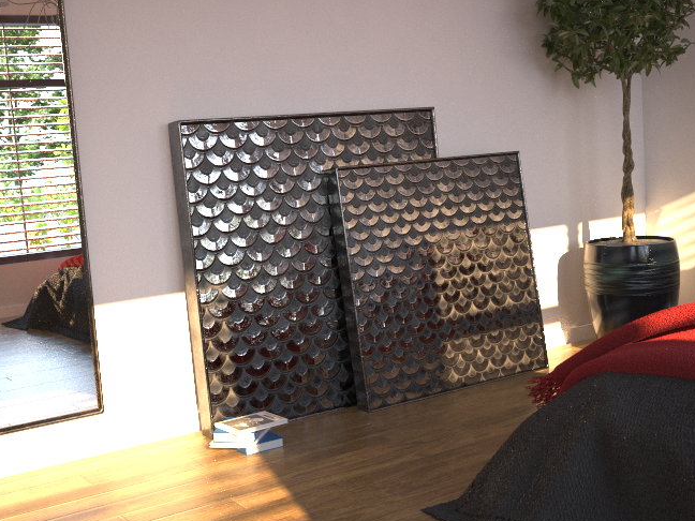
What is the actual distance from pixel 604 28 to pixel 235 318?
6.76 feet

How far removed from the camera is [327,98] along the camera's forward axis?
4.06 meters

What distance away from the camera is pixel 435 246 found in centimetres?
418

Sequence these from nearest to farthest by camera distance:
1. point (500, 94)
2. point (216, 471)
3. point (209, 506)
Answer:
point (209, 506) < point (216, 471) < point (500, 94)

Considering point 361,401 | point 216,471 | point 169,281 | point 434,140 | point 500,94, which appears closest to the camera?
point 216,471

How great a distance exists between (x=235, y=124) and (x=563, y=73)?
1919mm

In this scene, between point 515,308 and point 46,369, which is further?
point 515,308

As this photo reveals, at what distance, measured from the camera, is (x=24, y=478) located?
336 cm

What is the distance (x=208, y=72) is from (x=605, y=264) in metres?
2.06

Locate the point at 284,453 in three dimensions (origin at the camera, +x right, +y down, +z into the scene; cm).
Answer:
(-23, 71, 347)

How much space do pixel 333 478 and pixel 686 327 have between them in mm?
1225

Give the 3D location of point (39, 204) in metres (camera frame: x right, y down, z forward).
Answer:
(-1.12, -0.20, 3.39)

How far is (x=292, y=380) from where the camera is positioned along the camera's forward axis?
3.89m

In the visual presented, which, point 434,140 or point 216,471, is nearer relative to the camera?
point 216,471

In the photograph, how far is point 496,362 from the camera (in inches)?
170

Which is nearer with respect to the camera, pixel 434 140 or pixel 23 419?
pixel 23 419

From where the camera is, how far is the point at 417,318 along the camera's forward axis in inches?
161

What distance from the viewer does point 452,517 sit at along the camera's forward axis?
278cm

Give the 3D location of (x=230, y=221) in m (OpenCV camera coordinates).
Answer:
(-0.46, -0.15, 3.73)

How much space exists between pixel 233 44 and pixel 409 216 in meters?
1.04

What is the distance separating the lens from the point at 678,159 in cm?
502

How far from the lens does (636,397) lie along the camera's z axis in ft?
8.21

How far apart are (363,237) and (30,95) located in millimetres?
1437
